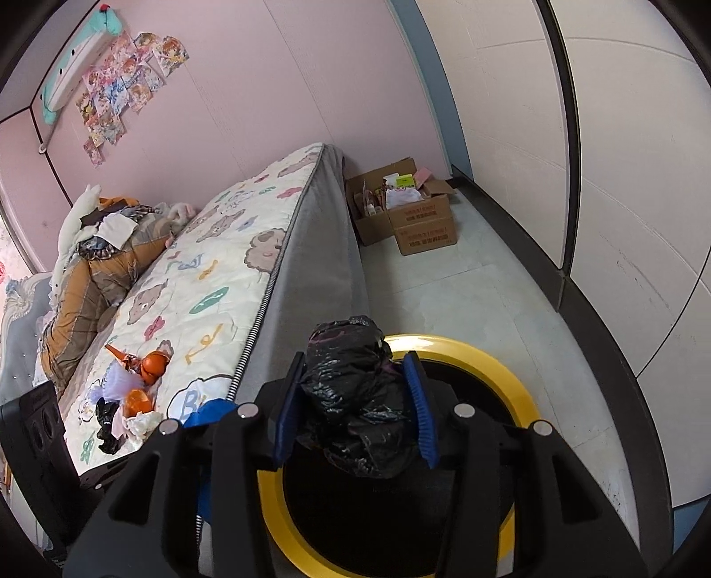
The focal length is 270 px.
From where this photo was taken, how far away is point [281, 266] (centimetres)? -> Close to 50.6 cm.
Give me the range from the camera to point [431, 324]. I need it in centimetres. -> That's 96.1 cm.
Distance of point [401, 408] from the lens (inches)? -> About 3.5 in.
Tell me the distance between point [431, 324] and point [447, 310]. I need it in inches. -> I get 3.4 in.
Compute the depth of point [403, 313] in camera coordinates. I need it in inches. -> I'd say 41.2 in.
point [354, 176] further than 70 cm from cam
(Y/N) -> Y
